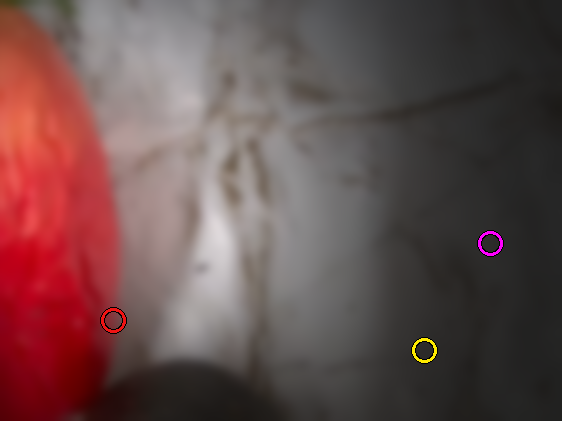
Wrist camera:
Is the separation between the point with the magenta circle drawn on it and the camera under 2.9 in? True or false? False.
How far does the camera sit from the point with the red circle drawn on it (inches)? 3.5
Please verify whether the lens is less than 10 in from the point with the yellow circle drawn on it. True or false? True.
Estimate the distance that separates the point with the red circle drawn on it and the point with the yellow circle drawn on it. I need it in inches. 3.3
